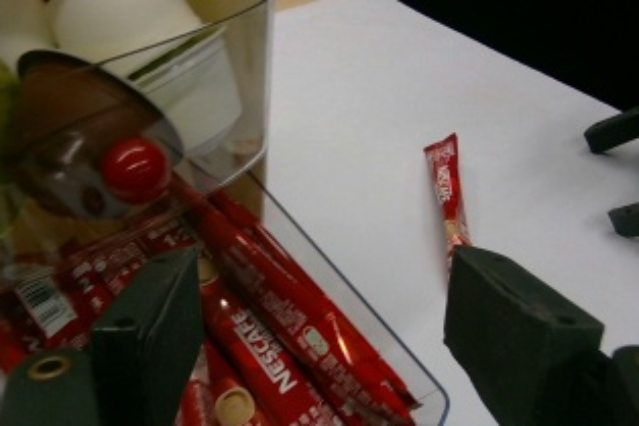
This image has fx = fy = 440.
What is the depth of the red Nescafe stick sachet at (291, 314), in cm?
18.1
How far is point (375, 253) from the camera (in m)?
0.281
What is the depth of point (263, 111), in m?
0.165
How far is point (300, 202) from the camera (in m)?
0.306
